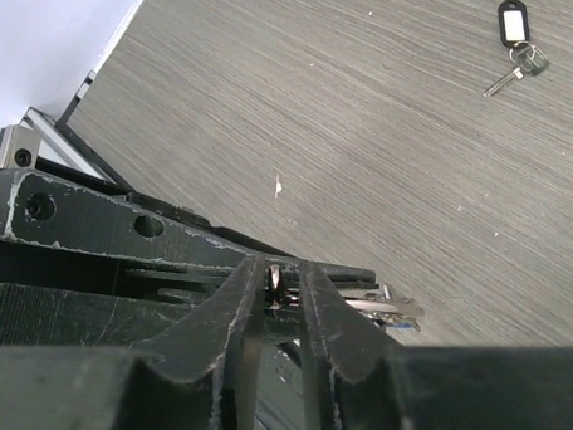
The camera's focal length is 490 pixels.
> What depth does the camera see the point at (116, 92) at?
60.0 cm
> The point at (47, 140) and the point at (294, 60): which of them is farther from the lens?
The point at (47, 140)
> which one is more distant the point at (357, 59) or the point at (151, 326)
The point at (357, 59)
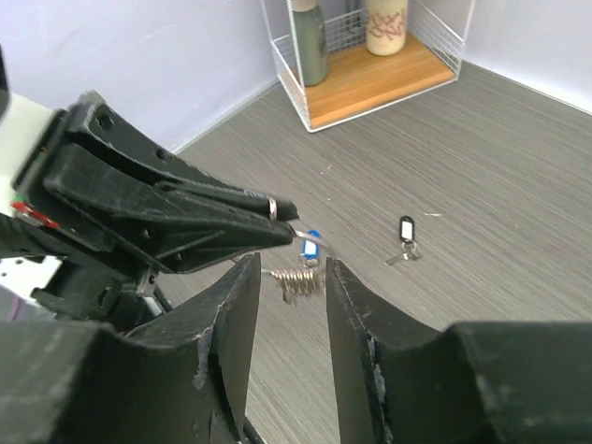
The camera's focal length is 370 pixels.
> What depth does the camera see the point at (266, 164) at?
64.4 cm
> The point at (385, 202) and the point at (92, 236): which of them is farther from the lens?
The point at (385, 202)
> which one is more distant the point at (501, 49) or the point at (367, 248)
The point at (501, 49)
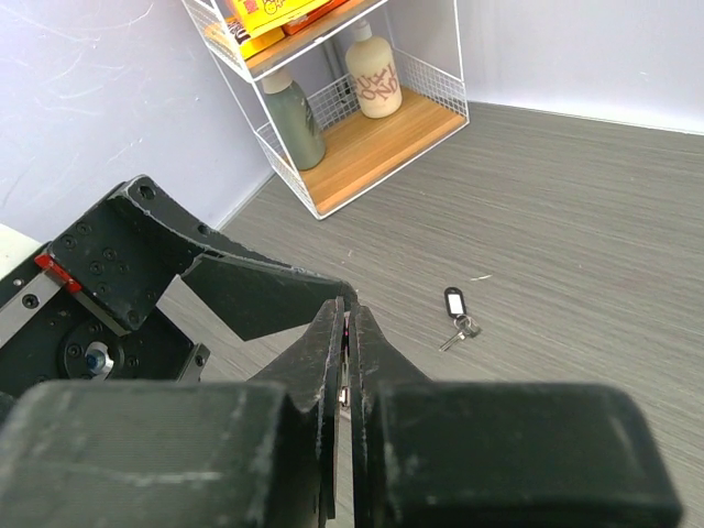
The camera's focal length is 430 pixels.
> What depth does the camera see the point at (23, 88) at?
52.4 cm
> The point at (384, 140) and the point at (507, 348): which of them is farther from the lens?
The point at (384, 140)
